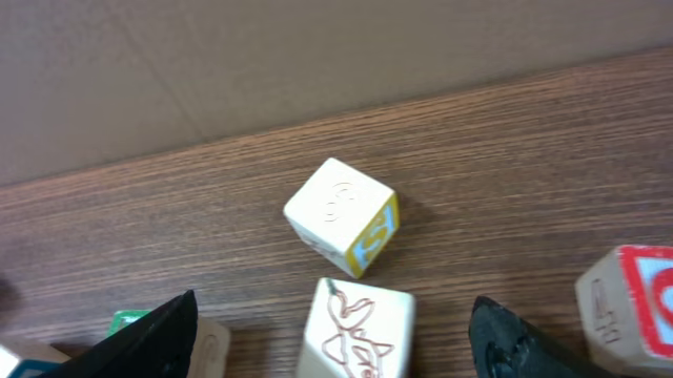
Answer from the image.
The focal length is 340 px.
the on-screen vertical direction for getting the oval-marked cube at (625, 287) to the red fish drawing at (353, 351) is down
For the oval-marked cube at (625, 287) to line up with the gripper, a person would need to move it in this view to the left.
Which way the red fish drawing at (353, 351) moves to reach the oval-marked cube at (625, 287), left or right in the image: right.
